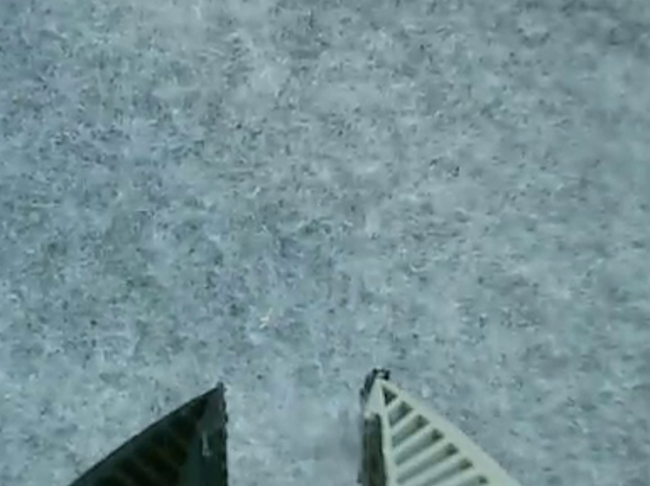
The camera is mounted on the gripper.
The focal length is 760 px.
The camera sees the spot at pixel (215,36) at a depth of 6.0 inches.
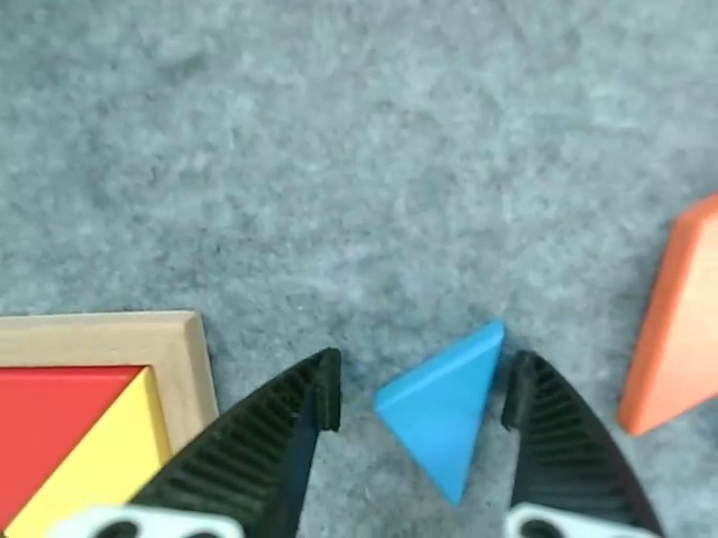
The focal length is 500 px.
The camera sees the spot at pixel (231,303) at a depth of 4.7 inches.
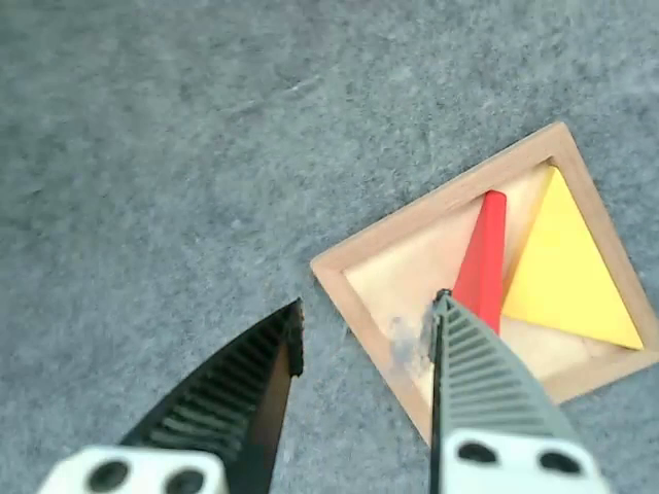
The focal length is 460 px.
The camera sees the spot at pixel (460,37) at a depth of 7.3 inches.
